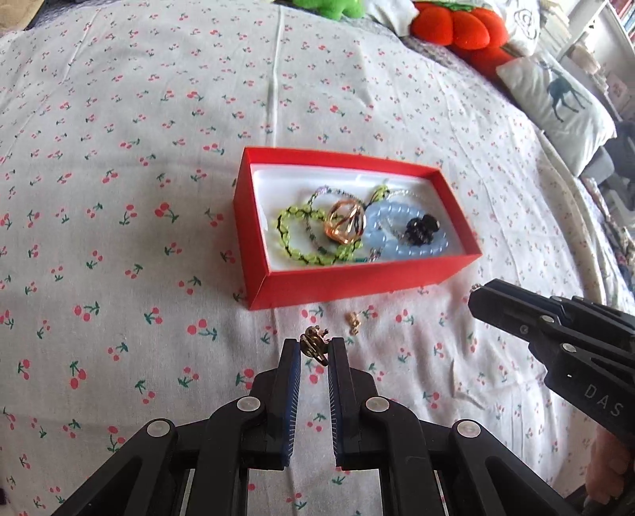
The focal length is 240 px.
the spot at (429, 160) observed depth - 33 centimeters
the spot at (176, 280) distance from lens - 18 centimeters
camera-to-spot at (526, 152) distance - 48 centimeters
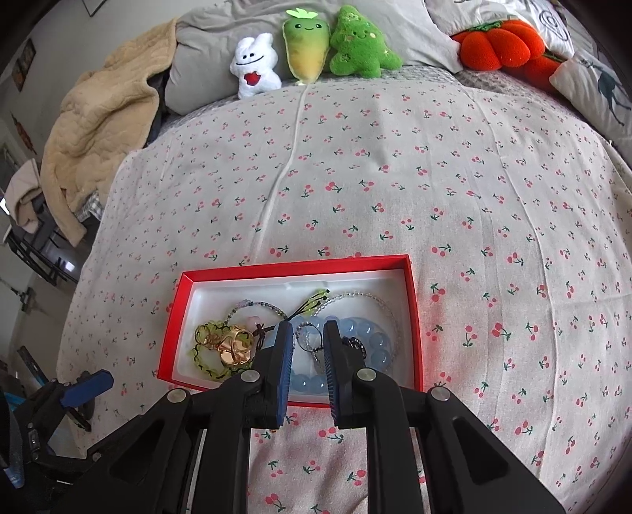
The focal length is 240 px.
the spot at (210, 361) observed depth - 16 centimeters
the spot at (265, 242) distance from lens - 26 centimeters
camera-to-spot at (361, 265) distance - 16 centimeters
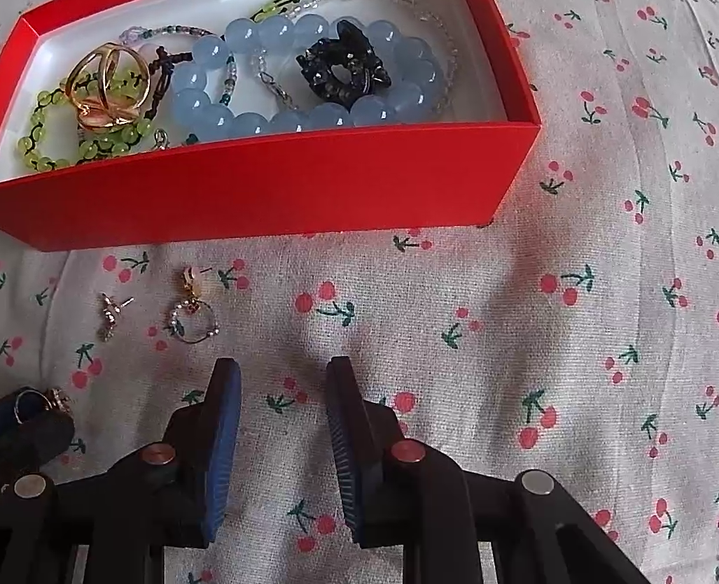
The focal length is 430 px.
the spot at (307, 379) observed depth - 13 centimeters
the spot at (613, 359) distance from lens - 12 centimeters
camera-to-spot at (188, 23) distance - 12 centimeters
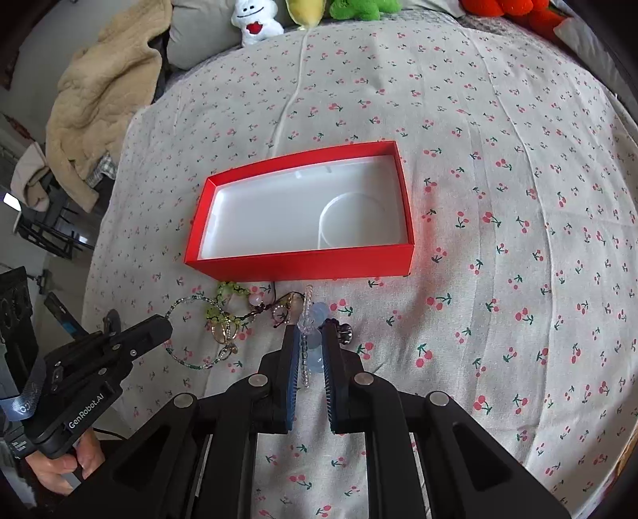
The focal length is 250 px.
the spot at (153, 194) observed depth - 35 centimeters
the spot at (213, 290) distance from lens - 24 centimeters
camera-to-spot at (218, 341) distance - 22 centimeters
